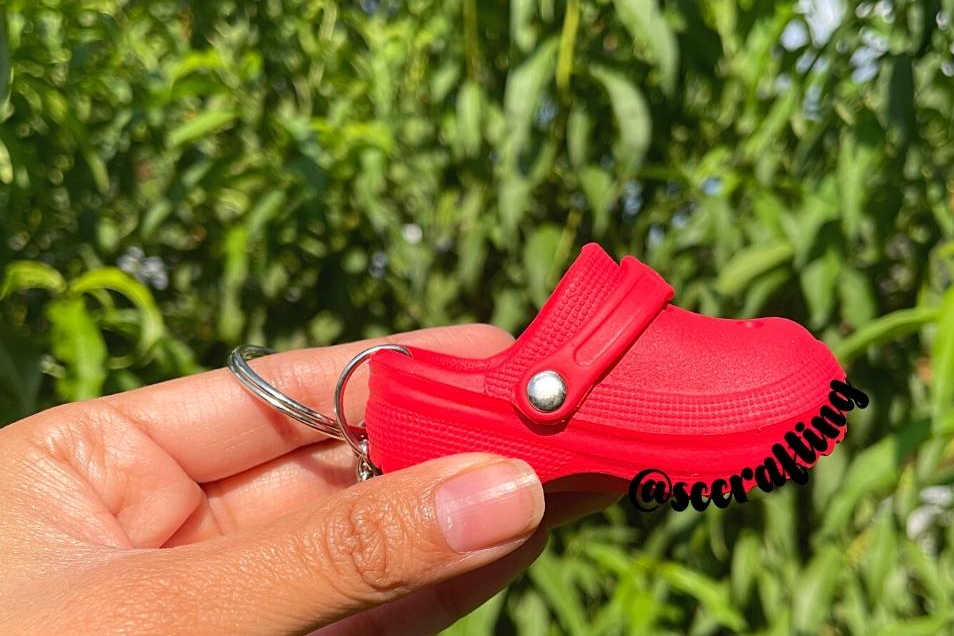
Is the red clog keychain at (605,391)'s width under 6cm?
Yes.

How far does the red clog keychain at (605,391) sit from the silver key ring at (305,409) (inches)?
About 1.8in, straight-line.

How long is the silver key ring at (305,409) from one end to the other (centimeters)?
Best guess, 2.5cm.

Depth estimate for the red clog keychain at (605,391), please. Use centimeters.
The depth is 17.8cm.

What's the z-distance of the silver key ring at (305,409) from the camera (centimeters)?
20.2cm, roughly.

